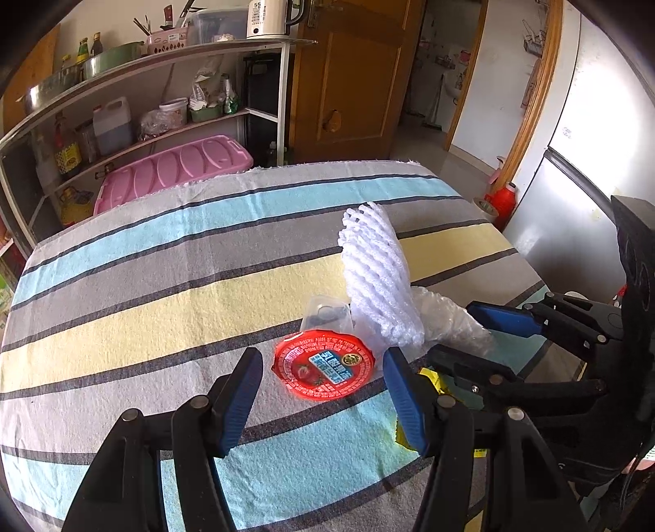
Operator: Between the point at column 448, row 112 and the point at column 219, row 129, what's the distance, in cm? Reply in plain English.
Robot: 314.0 cm or so.
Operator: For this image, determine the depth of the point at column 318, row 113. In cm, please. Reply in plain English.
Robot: Somewhere near 95.1 cm.
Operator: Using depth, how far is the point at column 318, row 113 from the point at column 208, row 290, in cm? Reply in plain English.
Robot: 112.3 cm
